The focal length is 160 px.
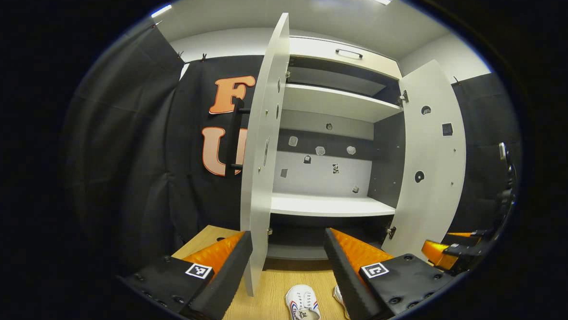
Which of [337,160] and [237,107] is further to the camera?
[337,160]

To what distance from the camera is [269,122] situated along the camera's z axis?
10.30 inches

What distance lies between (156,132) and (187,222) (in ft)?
2.129

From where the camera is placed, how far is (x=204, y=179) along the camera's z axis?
0.802 m

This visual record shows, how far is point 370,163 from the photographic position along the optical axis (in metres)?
0.660

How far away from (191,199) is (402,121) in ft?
3.820

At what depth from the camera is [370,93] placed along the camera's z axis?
67.9cm

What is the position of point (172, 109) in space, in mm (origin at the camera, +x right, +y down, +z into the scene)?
(-709, -366, 745)

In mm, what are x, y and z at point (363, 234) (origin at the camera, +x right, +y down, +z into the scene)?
(347, 368, 536)

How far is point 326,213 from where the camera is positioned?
1.310ft

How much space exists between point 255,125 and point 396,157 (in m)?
0.549

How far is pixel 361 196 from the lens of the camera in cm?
65.5

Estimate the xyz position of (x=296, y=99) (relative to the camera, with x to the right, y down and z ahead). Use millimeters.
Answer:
(49, -281, 587)

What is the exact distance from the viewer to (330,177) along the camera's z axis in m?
0.659

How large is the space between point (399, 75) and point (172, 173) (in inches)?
52.57

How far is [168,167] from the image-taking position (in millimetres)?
715

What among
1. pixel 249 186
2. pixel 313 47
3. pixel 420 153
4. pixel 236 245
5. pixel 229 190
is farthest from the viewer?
pixel 229 190

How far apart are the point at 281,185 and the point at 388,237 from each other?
504mm

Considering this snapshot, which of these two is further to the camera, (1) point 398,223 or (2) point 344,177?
(2) point 344,177

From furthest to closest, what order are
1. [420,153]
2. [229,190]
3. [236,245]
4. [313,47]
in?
[229,190], [313,47], [420,153], [236,245]

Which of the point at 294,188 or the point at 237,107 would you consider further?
the point at 294,188

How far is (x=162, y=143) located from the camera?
2.273 feet

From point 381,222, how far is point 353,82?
747 mm
